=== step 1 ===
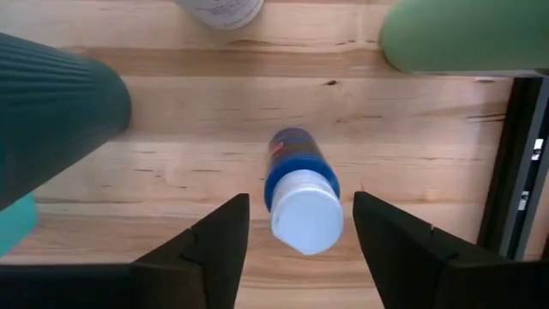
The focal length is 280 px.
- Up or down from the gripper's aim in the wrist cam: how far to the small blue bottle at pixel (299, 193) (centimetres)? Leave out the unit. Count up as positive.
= 1.0
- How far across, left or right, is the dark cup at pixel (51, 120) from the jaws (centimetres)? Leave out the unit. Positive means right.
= -9.9
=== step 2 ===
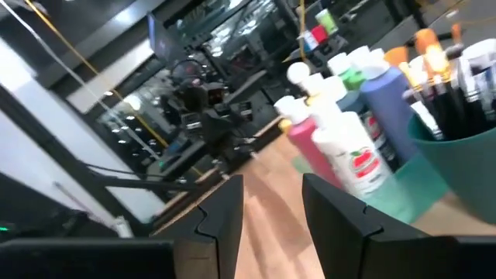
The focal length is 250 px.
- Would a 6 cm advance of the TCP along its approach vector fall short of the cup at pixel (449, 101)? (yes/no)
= Yes.
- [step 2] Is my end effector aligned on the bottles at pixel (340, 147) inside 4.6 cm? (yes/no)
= No.
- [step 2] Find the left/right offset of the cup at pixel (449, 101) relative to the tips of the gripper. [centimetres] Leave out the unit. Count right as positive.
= 17.0
